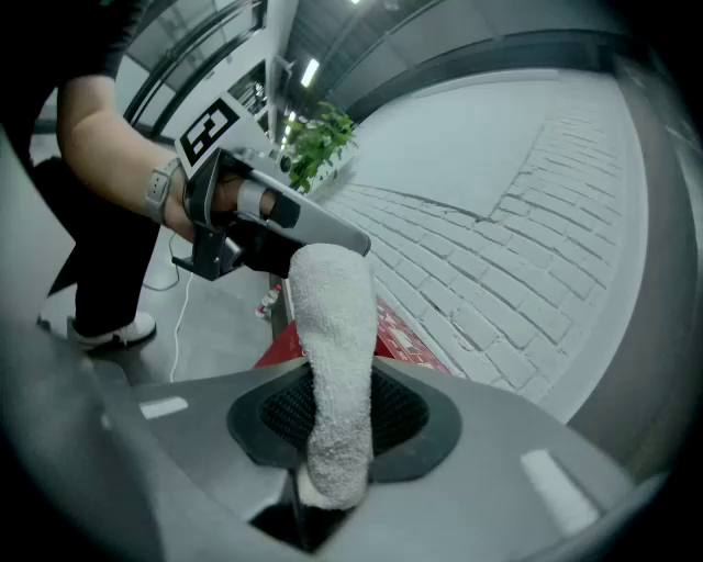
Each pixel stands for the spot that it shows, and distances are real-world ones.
**What distance separates the point at (272, 216) from the point at (365, 189)? A rough figure will do.**
~40 inches

**Which lies at a shorter distance from the camera: the white cloth located at (336, 319) or the point at (381, 238)?**
the white cloth located at (336, 319)

**Report the point-to-point distance between the point at (443, 289) and the point at (338, 406). A rough figure will do.**
~18 inches

